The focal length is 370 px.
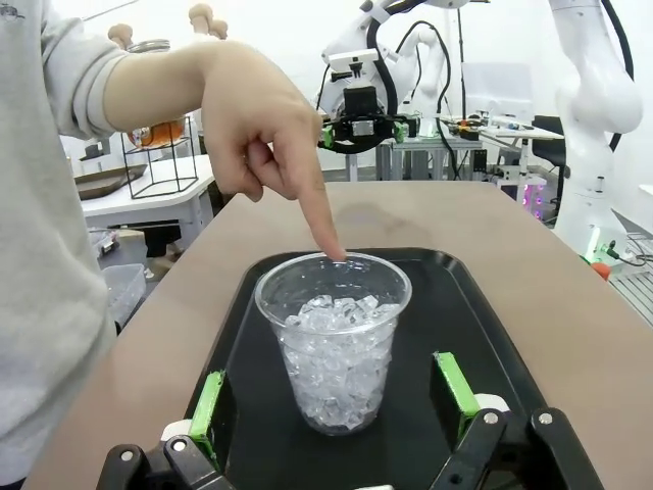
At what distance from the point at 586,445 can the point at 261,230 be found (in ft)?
1.75

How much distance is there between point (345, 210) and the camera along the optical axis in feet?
2.16

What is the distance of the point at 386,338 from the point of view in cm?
21.3

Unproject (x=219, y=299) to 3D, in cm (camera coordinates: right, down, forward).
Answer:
(-13.3, 3.9, 41.2)

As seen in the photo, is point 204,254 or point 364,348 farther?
point 204,254

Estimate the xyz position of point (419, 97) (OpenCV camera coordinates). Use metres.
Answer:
(0.565, -1.115, 2.225)

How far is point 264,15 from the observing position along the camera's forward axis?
3.33 meters

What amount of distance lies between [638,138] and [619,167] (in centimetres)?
38.6

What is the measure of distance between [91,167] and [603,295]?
406.7 cm

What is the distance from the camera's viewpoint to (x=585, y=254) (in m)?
0.65

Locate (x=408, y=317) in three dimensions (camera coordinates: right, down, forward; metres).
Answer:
(0.075, 0.053, 0.367)

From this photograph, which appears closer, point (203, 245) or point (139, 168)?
point (203, 245)

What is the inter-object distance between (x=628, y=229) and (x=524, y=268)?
3.04 meters

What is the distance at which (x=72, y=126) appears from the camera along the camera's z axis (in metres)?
0.31

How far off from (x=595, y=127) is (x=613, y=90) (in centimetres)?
10.2

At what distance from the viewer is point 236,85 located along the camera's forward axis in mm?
227

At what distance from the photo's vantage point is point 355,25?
57.2cm

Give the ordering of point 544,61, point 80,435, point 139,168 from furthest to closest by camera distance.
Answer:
point 544,61 → point 139,168 → point 80,435

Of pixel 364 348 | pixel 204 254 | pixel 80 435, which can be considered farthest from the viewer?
pixel 204 254

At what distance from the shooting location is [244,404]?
273mm

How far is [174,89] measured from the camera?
261mm

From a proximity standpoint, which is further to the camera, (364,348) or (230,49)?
(230,49)

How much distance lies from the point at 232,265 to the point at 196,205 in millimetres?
503
